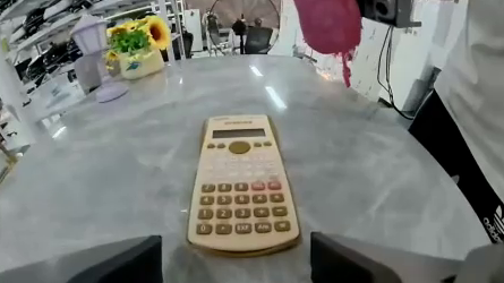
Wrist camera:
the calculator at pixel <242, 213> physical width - 7.2 centimetres
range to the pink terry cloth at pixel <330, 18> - 13.3 centimetres
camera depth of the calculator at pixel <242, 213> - 10.8 centimetres
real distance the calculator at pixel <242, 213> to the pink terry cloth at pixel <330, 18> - 19.9 centimetres
